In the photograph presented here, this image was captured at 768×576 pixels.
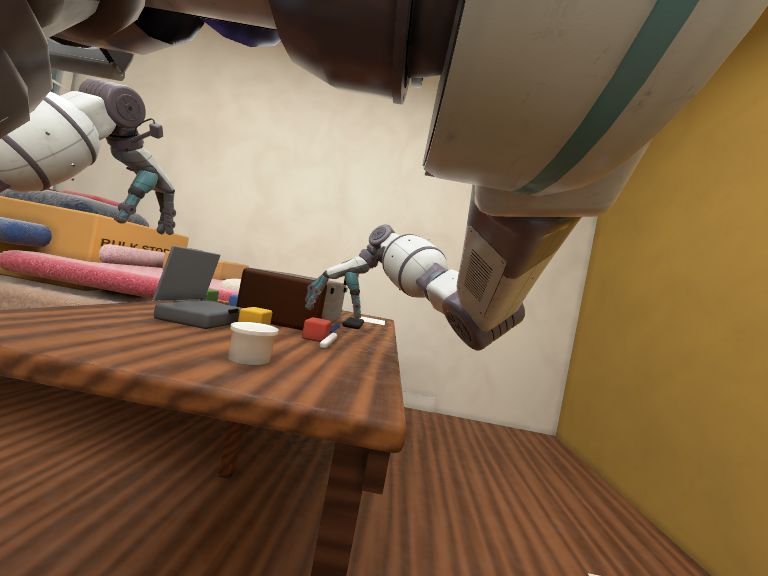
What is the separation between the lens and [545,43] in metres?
0.11

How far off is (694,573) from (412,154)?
2.78 metres

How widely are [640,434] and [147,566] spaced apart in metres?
2.28

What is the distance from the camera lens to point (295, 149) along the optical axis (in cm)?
260.1

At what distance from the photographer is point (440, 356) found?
2.58m

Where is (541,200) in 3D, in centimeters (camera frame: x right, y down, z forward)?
(12.3, -6.8, 25.1)

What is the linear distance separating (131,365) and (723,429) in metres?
2.11

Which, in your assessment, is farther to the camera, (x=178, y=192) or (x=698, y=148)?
(x=178, y=192)

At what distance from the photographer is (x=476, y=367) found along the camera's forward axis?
257.8cm

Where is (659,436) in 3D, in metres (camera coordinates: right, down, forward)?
(1.431, 0.771, 1.670)

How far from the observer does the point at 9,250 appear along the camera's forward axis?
156.4 cm

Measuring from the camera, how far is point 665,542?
1.48 m

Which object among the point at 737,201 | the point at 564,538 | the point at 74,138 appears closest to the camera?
the point at 74,138

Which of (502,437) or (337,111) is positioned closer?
(502,437)

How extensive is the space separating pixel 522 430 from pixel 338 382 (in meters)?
2.44

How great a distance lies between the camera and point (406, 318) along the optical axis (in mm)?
2587

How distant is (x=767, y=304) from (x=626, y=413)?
3.005 ft

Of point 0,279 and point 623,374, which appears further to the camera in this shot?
point 623,374

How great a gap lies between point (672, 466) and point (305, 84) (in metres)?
3.40

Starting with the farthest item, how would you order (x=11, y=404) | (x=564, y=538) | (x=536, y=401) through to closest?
(x=536, y=401), (x=11, y=404), (x=564, y=538)

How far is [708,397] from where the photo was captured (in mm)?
1464

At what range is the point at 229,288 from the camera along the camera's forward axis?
60.76 inches

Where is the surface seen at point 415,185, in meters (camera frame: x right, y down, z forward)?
(0.253, -0.823, 2.583)
